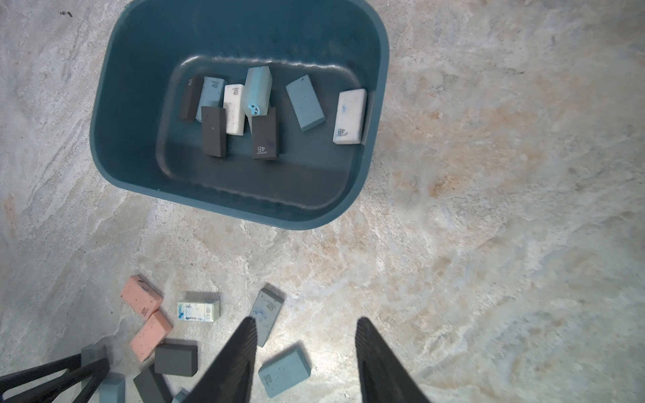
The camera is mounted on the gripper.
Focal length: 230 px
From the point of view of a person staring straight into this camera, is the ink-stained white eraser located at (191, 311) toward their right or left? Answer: right
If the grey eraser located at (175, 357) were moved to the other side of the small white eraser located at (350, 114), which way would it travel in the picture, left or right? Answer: right
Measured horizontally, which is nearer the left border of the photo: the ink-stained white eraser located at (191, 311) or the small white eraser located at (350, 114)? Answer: the ink-stained white eraser
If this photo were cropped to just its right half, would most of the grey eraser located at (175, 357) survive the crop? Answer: no
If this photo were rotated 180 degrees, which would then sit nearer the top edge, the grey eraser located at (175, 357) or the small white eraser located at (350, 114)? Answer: the grey eraser
